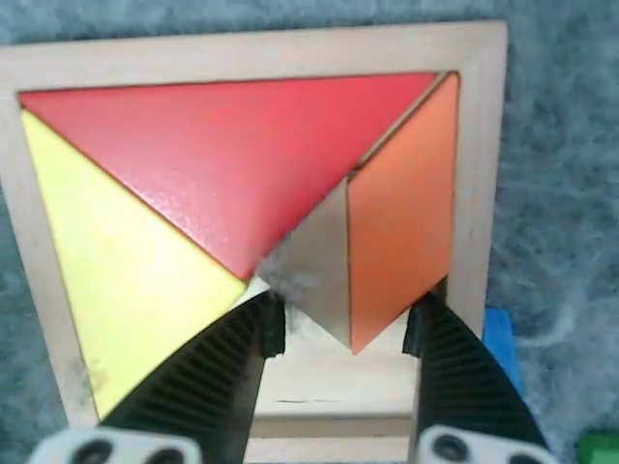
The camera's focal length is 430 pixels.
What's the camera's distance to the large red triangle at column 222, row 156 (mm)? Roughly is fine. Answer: 115 mm
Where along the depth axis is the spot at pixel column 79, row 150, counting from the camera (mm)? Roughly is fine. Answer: 117 mm
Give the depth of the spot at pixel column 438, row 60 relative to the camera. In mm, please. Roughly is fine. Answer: 105 mm
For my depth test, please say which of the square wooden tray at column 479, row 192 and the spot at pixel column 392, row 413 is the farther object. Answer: The spot at pixel column 392, row 413
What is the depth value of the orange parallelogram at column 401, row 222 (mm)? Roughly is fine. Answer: 118 mm
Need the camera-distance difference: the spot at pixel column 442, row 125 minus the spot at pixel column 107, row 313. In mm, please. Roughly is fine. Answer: -22 mm
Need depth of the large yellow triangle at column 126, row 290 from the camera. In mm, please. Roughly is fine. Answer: 129 mm
